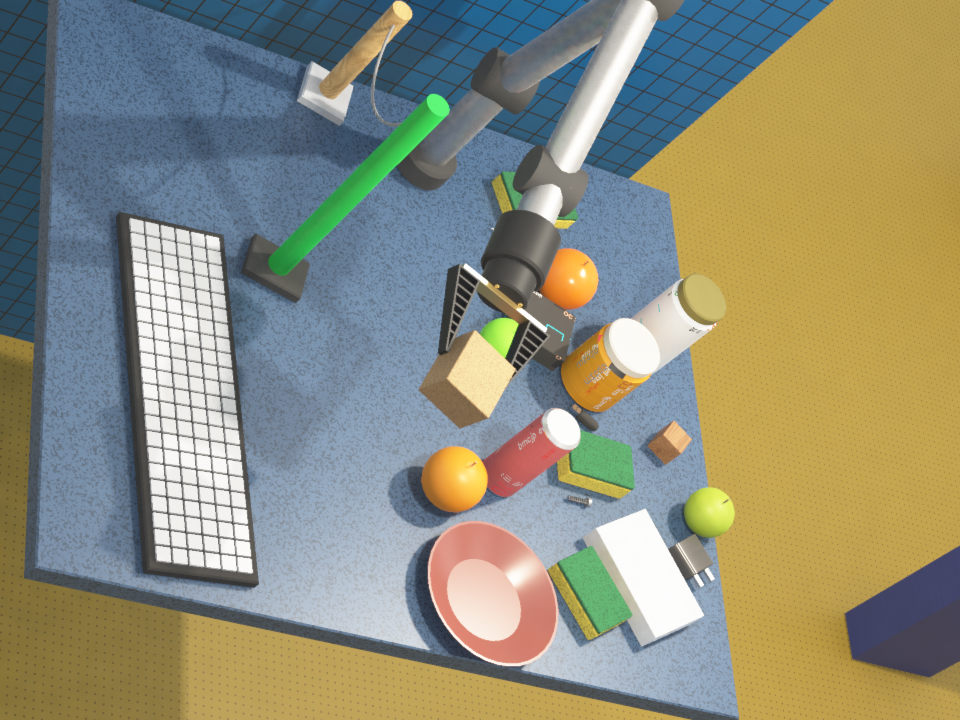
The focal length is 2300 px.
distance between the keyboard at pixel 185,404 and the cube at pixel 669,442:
0.67 metres
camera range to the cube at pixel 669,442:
2.84 metres
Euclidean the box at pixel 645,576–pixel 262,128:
0.70 metres
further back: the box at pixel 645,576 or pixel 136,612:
pixel 136,612
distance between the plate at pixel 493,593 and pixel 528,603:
0.05 metres
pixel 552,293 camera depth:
2.85 metres
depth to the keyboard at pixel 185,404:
2.46 metres
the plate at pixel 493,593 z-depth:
2.60 metres
